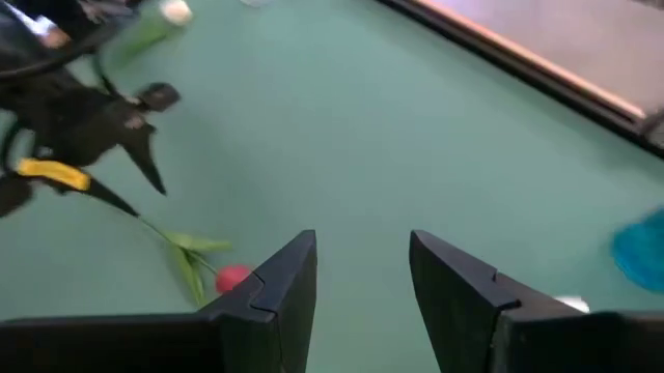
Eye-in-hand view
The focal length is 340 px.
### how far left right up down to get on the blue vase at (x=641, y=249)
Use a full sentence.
Lining the jaws up with the blue vase at (x=641, y=249) requires a translation of 24.0 cm to the right and 9.0 cm down.

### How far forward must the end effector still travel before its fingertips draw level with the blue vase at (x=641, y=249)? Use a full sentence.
The forward distance from the fingertips along the approach axis to the blue vase at (x=641, y=249) is 14.7 cm.

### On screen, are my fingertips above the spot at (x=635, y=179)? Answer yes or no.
No.

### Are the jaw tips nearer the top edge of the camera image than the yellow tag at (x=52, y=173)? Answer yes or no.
No.

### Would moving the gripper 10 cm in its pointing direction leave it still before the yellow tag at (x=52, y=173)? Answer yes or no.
yes

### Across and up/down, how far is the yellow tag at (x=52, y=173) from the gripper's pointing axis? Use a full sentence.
To center the yellow tag at (x=52, y=173) on the tool axis, the gripper moves 25.6 cm to the left and 3.4 cm down.

